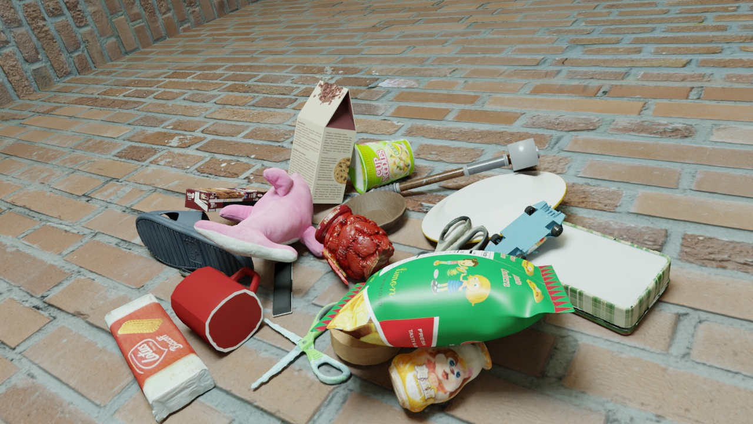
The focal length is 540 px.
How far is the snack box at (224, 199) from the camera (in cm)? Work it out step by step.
Opposite edges: (185, 195), (262, 195)
Actual size ~ 13.7 cm
Apparent size = 262 - 185 = 77 px
Distance = focal length * actual size / apparent size = 540 * 13.7 / 77 = 96.1 cm
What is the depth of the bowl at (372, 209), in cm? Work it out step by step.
Opposite edges: (343, 204), (406, 204)
Actual size ~ 10.6 cm
Apparent size = 406 - 343 = 63 px
Distance = focal length * actual size / apparent size = 540 * 10.6 / 63 = 90.9 cm
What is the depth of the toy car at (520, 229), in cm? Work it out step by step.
Opposite edges: (487, 250), (546, 202)
Actual size ~ 10.1 cm
Apparent size = sqrt((546 - 487)**2 + (250 - 202)**2) = 76 px
Distance = focal length * actual size / apparent size = 540 * 10.1 / 76 = 71.8 cm
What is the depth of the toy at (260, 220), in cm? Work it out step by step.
Opposite edges: (194, 227), (315, 228)
Actual size ~ 19.0 cm
Apparent size = sqrt((315 - 194)**2 + (228 - 227)**2) = 121 px
Distance = focal length * actual size / apparent size = 540 * 19.0 / 121 = 84.8 cm
